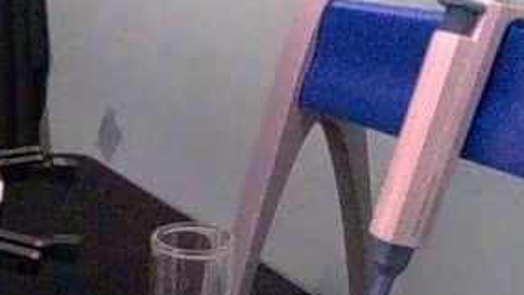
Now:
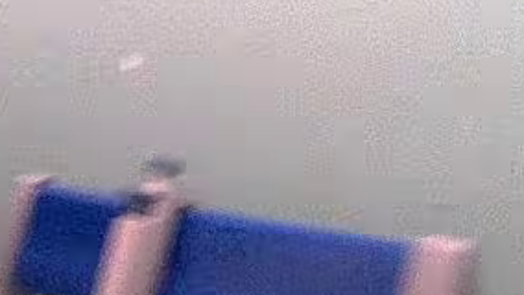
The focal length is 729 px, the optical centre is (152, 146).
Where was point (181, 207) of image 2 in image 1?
[509, 21]
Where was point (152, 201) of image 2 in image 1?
[473, 13]
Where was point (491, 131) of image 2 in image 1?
out of view
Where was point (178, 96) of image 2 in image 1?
out of view
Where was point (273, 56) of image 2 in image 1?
out of view
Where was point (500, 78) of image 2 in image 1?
out of view
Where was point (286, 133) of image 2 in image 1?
out of view
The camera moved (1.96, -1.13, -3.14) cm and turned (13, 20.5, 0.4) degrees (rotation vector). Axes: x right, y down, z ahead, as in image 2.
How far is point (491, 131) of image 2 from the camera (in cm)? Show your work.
In image 1: out of view, so can't triangulate
Depth: about 40.9 cm
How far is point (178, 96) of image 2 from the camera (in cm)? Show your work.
In image 1: out of view, so can't triangulate
Depth: about 55.2 cm
